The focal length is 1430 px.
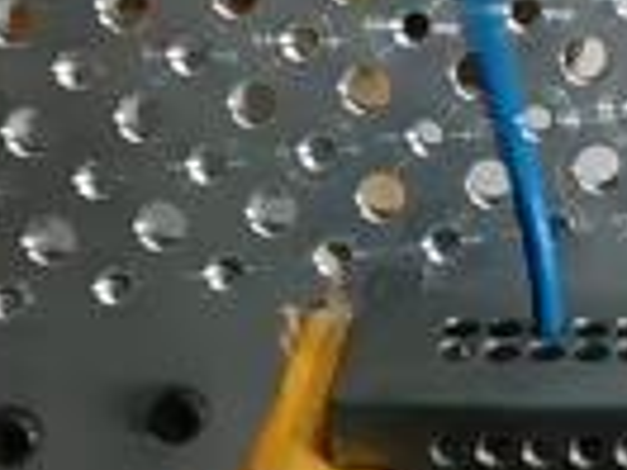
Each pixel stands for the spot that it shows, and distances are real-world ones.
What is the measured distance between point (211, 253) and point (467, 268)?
0.153ft

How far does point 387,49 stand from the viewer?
256 mm

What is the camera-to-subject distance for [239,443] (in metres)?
0.273

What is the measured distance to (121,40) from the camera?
10.36 inches

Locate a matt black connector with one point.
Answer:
(600,391)

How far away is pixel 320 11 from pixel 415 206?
0.127ft

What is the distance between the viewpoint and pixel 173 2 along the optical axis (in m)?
0.260

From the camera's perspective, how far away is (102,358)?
274mm

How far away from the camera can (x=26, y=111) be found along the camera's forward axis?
0.268 meters

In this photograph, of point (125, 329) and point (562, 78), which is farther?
point (125, 329)

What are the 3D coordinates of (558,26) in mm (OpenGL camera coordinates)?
(43, 37, -251)

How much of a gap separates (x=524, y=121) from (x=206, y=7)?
0.197ft

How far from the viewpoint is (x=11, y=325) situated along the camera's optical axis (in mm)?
276

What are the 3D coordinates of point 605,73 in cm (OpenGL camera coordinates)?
(5.2, 2.9, -25.1)

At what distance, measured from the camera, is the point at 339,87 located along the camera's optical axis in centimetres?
25.9

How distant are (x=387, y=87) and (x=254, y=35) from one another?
0.025 m
